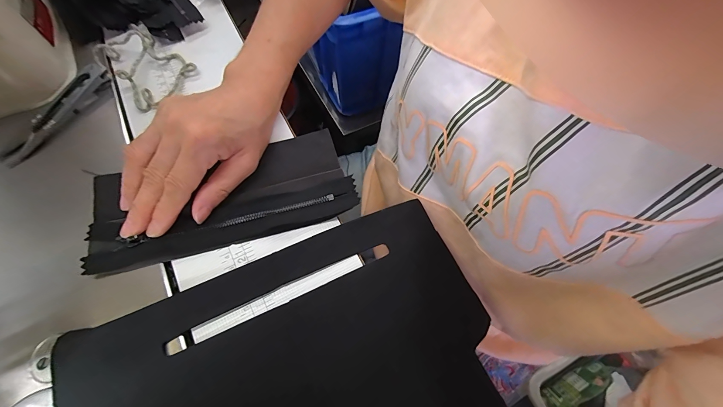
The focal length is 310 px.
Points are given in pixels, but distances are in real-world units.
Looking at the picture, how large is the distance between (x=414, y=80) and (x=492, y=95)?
0.185 feet

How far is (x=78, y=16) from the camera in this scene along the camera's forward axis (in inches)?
11.55

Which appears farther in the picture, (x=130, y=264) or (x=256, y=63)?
(x=256, y=63)

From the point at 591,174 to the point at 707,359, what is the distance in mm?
99

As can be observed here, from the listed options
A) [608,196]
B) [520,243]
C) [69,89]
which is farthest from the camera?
[69,89]

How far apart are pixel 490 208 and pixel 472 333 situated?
10.3 cm

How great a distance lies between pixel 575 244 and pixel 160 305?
0.246 meters

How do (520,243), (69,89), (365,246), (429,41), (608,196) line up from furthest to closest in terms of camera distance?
1. (69,89)
2. (365,246)
3. (429,41)
4. (520,243)
5. (608,196)

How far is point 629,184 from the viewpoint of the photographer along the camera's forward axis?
0.135 m

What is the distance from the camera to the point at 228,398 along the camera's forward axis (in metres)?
0.199

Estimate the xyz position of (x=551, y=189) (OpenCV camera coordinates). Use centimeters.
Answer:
(9.2, -0.7, 15.3)

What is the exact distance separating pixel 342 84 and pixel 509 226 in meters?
0.420

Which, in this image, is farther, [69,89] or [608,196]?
[69,89]

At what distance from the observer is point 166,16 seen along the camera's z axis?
1.046 ft

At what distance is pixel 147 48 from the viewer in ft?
0.953

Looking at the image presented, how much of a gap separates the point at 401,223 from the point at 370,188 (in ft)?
0.562

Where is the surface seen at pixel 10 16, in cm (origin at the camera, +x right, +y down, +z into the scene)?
(-26.9, -14.3, 24.0)

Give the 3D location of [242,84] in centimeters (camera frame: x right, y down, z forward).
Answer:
(-9.3, -9.3, 24.4)

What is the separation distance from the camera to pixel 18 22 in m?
0.247

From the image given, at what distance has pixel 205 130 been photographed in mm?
205

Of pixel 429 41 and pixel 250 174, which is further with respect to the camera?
pixel 250 174

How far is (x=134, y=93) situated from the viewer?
0.898 ft

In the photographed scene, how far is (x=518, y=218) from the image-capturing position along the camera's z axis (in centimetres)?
17.0
